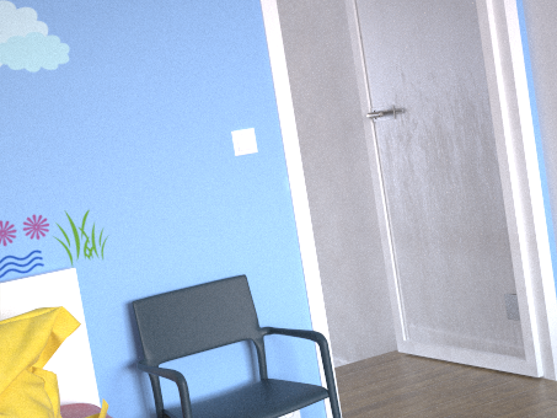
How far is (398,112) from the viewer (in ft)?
15.2

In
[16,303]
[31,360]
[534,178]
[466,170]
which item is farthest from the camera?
[466,170]

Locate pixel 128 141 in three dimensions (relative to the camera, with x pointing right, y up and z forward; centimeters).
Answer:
(-46, 20, 337)

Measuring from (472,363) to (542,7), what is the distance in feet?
4.89

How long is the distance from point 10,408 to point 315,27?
11.0ft

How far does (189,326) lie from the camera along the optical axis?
338 cm

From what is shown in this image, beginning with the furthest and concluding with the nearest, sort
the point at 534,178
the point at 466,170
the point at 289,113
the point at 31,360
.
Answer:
the point at 466,170 → the point at 534,178 → the point at 289,113 → the point at 31,360

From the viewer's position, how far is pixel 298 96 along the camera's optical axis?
19.0 ft

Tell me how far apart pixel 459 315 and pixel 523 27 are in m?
1.24

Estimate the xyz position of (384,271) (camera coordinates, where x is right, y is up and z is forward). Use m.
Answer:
(0.52, -0.30, 5.29)

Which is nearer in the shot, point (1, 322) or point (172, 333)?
point (1, 322)

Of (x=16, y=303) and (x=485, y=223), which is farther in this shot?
(x=485, y=223)

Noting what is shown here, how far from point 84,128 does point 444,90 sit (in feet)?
5.35

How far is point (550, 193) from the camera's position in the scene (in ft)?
13.3

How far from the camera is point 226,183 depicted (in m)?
3.51

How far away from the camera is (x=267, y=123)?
357 centimetres

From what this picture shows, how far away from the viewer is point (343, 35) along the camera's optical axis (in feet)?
17.2

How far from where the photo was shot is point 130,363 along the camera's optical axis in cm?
338

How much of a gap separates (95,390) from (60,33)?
41.7 inches

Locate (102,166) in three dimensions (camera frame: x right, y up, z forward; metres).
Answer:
(-0.53, 0.13, 3.33)

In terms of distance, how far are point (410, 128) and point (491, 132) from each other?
52 centimetres

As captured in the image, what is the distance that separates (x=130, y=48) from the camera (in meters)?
3.37

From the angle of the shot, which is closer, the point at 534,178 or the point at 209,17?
the point at 209,17
